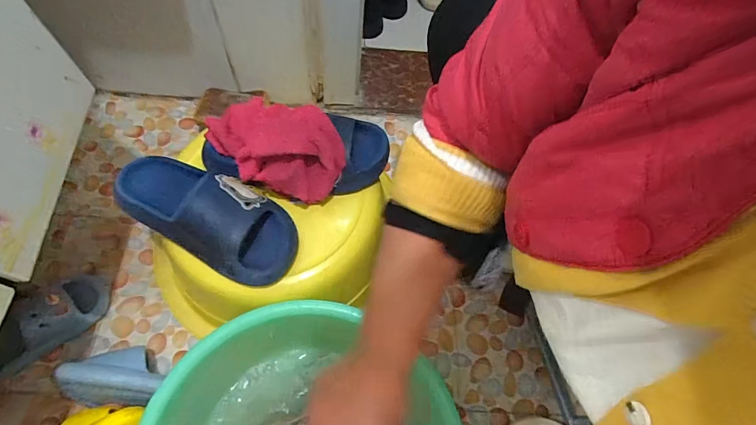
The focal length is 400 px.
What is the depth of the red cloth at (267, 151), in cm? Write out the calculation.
Opposite edges: (206, 119), (343, 170)
True size across the line of sight: about 20.7 cm
Size in pixels = sqrt((343 - 206)^2 + (170 - 119)^2) = 146 px
Depth = focal length * true size / size in pixels = 400 * 20.7 / 146 = 56.7 cm
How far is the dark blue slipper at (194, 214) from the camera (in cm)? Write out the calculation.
Opposite edges: (124, 166), (290, 269)
True size across the line of sight: about 26.2 cm
Size in pixels = sqrt((290 - 124)^2 + (269 - 166)^2) = 195 px
Depth = focal length * true size / size in pixels = 400 * 26.2 / 195 = 53.7 cm
